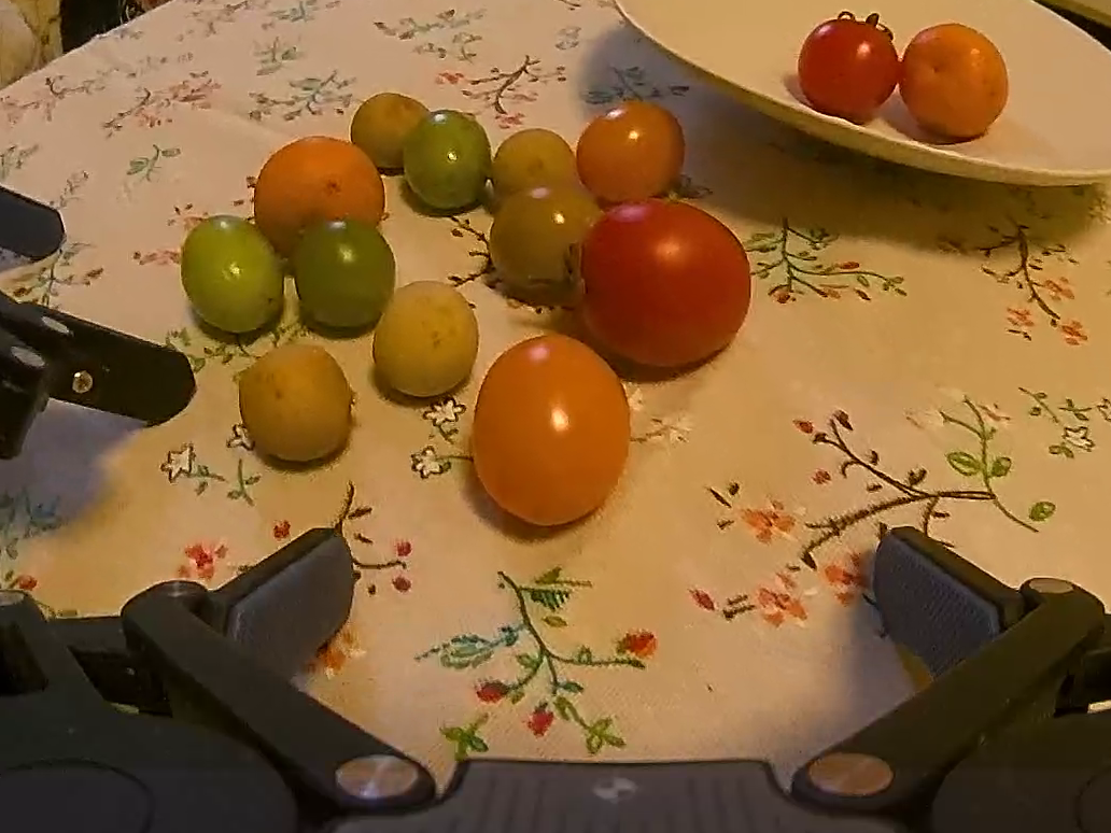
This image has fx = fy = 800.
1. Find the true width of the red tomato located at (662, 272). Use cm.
Roughly 3.8 cm.
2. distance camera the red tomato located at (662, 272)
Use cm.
Roughly 17.2 cm.
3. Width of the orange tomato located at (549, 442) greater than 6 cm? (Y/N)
N.
